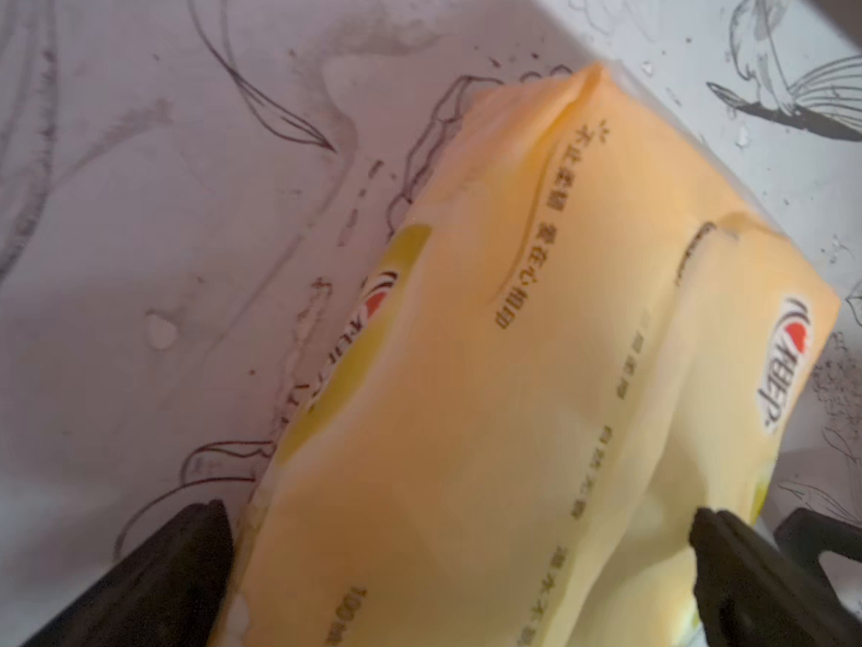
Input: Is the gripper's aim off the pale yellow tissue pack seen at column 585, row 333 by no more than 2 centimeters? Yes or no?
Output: no
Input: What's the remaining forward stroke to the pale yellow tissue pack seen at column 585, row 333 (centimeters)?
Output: 0.9
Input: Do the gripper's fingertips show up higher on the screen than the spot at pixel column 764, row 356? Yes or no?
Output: no
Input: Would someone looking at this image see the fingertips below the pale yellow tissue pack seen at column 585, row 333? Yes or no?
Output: yes
